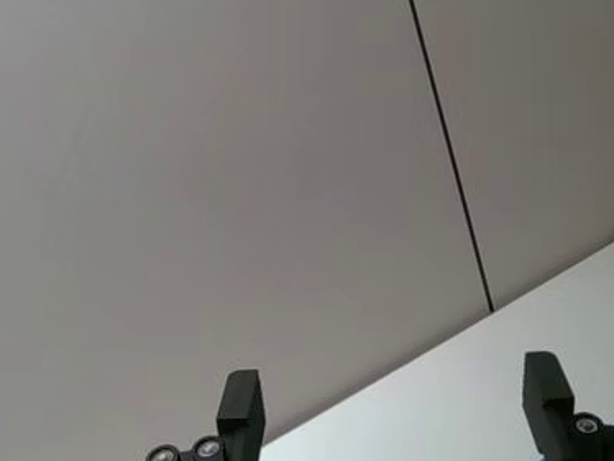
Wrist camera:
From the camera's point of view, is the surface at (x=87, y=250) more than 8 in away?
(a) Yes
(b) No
a
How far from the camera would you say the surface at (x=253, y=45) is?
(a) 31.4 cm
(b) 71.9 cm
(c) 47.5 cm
c
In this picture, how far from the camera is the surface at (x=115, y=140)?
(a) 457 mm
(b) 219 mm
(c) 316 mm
a
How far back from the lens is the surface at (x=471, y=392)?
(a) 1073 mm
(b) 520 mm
b
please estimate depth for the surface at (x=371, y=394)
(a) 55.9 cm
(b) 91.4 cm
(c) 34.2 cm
a
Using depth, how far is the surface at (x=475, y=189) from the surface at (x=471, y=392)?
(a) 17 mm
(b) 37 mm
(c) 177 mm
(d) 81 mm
c
